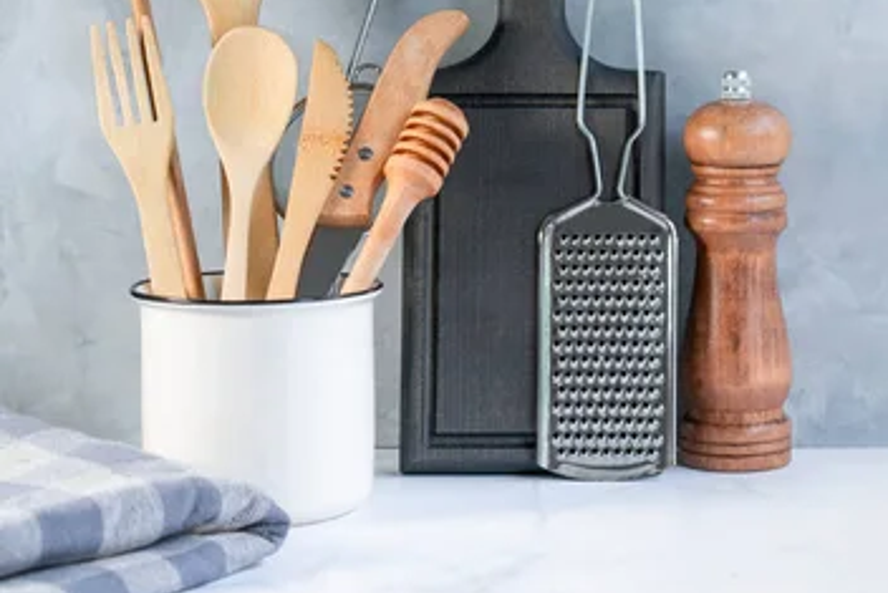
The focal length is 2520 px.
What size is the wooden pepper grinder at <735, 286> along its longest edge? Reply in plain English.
Measured along its longest side, the wooden pepper grinder at <735, 286> is about 0.20 m.
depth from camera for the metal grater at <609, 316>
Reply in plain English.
Seen from the camera, the metal grater at <609, 316> lies at a depth of 1.30 m.
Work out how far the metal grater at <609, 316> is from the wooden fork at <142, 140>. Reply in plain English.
The straight-line distance between the metal grater at <609, 316> and the wooden fork at <142, 140> is 0.25 m.
